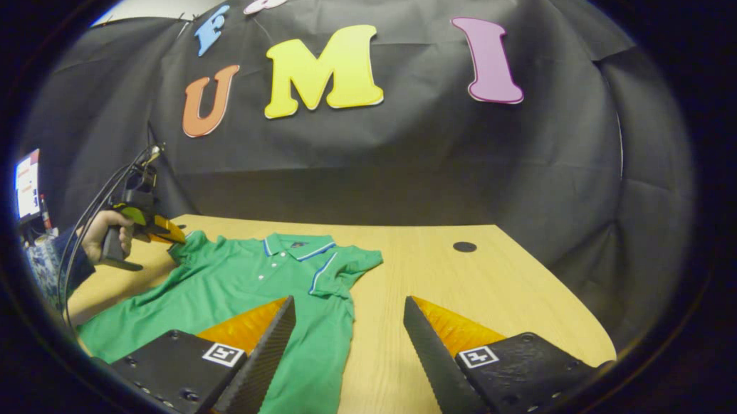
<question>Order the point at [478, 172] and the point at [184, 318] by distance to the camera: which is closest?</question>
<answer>point at [184, 318]</answer>
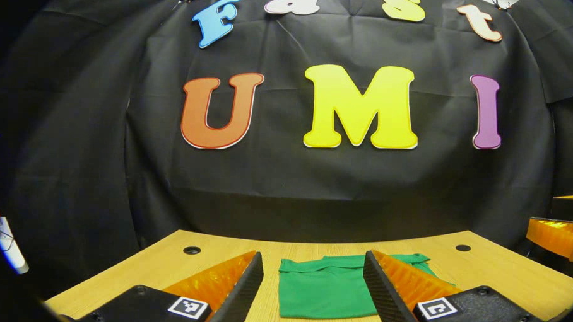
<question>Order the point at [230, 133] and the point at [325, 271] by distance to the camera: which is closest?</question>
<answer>point at [325, 271]</answer>
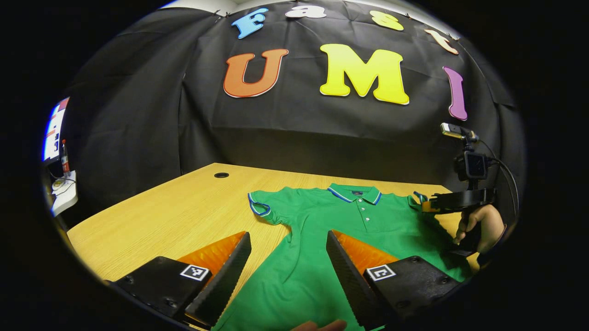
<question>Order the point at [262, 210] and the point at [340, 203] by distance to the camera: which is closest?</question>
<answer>point at [262, 210]</answer>
